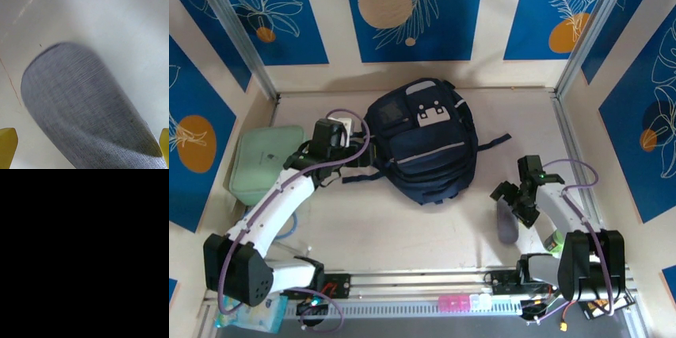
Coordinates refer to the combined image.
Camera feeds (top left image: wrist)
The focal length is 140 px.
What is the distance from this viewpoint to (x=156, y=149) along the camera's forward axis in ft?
0.353

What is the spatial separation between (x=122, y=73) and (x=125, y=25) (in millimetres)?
31

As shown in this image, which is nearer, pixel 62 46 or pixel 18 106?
pixel 62 46

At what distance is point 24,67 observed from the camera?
11.8 centimetres

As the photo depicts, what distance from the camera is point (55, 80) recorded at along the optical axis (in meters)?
0.113

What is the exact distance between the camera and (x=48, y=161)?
0.162 meters

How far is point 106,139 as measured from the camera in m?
0.115

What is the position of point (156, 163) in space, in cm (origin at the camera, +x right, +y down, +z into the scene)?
(5.6, 6.1, 10.9)

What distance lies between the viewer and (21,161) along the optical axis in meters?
0.175

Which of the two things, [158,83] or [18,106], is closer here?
[158,83]

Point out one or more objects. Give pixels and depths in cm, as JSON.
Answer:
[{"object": "grey fabric pouch", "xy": [80, 118], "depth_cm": 11.7}]

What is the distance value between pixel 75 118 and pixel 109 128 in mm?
28

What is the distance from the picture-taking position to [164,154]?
8.8 cm

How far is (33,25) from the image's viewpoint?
10.2 centimetres

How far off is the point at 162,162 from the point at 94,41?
0.104 m

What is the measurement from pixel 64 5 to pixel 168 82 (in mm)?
86

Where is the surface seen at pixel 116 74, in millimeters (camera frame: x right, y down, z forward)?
(23, -7, 102)
